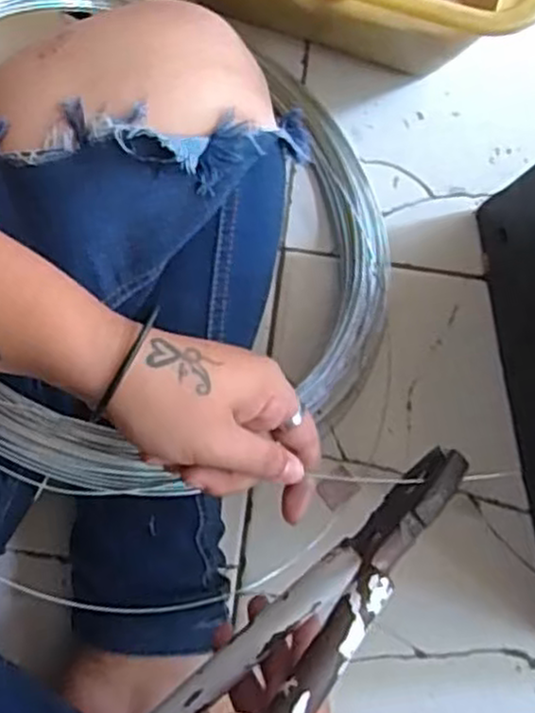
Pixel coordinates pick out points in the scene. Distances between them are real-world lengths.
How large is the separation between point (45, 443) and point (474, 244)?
1.087 feet

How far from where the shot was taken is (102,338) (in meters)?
0.302

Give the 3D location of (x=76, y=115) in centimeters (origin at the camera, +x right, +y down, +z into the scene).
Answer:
(-9.5, -11.9, 33.6)

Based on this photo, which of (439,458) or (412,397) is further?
(412,397)

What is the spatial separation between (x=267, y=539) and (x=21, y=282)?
263 millimetres

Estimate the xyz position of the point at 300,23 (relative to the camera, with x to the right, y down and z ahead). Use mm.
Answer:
(25, -243, 500)

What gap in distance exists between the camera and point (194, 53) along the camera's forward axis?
0.369 metres

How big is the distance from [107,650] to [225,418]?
18.8 cm

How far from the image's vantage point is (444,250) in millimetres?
522

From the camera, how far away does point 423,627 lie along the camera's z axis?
19.32 inches

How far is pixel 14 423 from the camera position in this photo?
34.3 cm

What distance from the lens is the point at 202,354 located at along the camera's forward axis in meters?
0.316

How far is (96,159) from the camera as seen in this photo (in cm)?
33.7

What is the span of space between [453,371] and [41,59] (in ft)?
1.105

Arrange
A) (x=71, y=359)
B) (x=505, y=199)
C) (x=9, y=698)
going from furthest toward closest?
(x=505, y=199) > (x=9, y=698) > (x=71, y=359)

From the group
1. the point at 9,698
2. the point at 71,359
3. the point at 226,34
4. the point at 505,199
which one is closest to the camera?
the point at 71,359

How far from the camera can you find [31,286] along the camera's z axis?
0.292 meters

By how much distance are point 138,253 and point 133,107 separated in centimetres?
7.4

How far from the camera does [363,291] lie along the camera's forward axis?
0.477 metres

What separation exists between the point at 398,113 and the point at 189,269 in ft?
0.821

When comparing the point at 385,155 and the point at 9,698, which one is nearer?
the point at 9,698

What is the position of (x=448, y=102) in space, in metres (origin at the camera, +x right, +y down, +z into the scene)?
(0.135, -0.192, 0.537)

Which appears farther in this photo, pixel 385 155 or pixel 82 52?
pixel 385 155
